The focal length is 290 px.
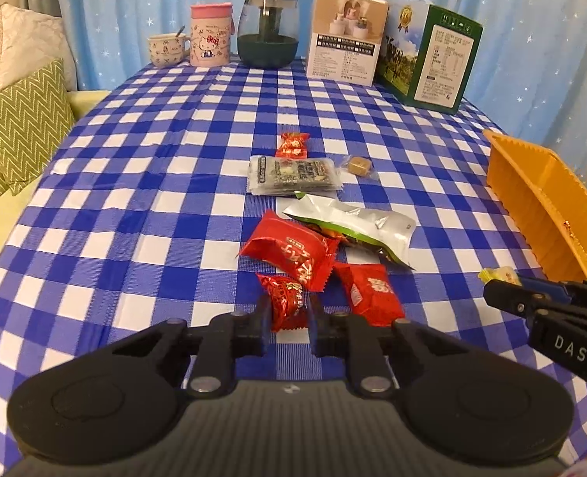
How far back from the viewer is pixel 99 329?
0.530ft

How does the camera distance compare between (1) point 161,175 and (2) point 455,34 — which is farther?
(2) point 455,34

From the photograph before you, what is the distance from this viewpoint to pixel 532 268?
0.245 m

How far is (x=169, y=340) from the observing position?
0.263ft

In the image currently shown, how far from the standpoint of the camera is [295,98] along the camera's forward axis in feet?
1.359

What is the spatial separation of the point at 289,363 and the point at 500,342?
0.177m

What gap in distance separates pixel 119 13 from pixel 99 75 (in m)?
0.283

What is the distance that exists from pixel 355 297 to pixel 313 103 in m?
0.334

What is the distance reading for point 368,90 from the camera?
1.608 feet

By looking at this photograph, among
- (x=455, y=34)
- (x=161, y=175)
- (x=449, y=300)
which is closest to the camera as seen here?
(x=449, y=300)

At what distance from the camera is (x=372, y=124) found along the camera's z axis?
386 millimetres

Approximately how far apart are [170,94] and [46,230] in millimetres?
296

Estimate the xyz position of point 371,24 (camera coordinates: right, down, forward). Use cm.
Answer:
(14.6, -39.1, 41.4)

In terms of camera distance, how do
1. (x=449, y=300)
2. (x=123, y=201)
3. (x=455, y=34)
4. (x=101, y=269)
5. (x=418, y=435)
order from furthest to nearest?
(x=455, y=34) → (x=123, y=201) → (x=449, y=300) → (x=101, y=269) → (x=418, y=435)

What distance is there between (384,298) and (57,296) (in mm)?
241

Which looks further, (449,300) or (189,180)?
(189,180)

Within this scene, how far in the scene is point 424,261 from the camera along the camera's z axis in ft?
0.774

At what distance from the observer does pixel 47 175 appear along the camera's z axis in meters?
0.250

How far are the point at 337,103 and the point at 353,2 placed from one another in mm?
216

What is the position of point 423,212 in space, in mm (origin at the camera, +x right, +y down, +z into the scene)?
(133, -25, 277)

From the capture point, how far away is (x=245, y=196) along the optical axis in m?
0.262

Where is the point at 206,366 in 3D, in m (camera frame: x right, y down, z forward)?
(-0.022, 0.033, 0.067)
